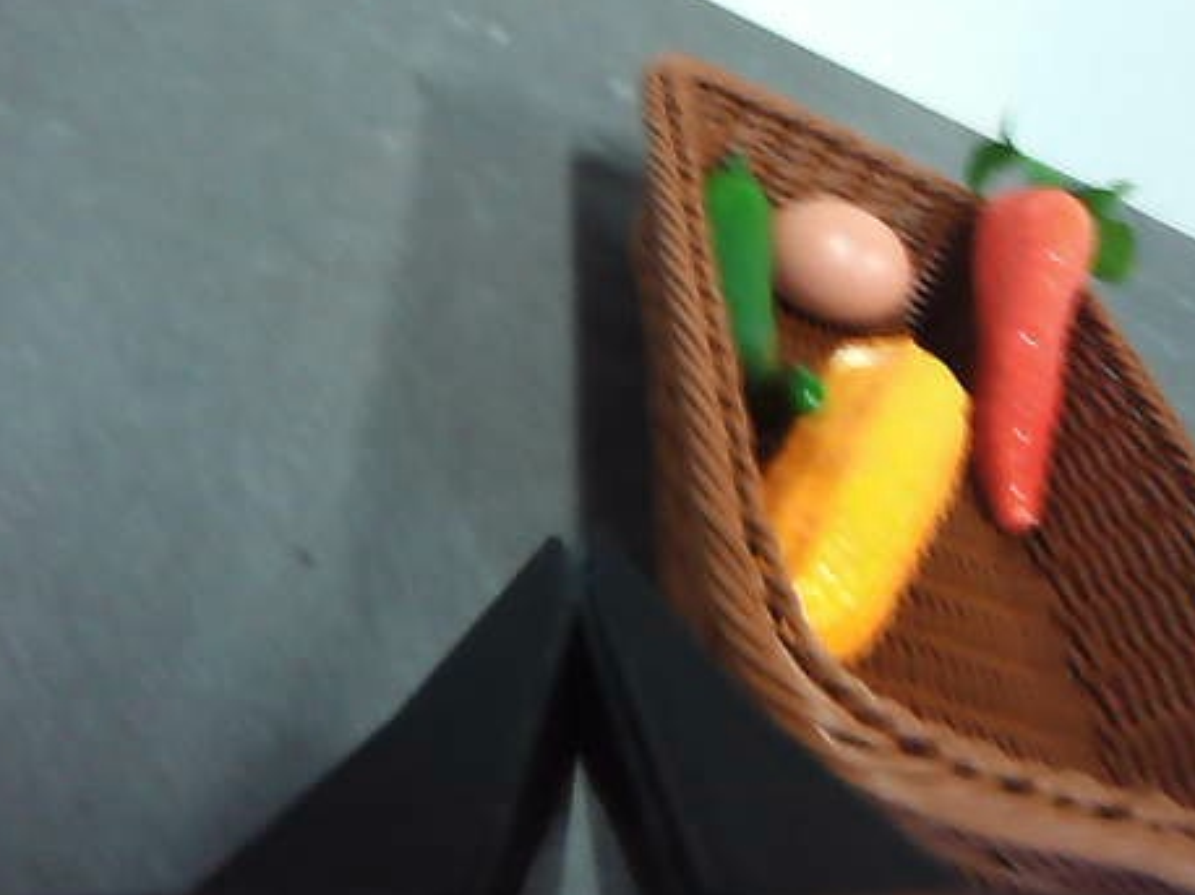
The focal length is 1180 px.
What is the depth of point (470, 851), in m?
0.071
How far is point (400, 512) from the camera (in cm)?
29.8
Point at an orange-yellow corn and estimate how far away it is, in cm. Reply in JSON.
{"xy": [862, 478], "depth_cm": 29.4}
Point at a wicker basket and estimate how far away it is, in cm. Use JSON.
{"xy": [1099, 705], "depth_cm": 34.6}
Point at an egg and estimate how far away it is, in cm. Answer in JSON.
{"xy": [838, 262], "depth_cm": 43.8}
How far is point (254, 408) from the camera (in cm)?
30.2
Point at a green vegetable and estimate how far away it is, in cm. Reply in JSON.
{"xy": [734, 202], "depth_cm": 41.1}
